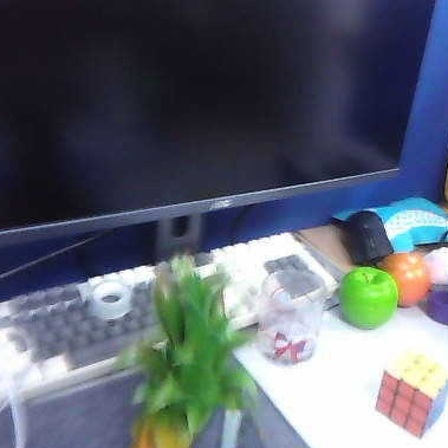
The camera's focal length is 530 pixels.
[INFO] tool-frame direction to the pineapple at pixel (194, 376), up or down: down
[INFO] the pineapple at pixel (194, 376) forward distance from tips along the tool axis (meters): 0.20
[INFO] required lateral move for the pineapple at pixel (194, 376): left
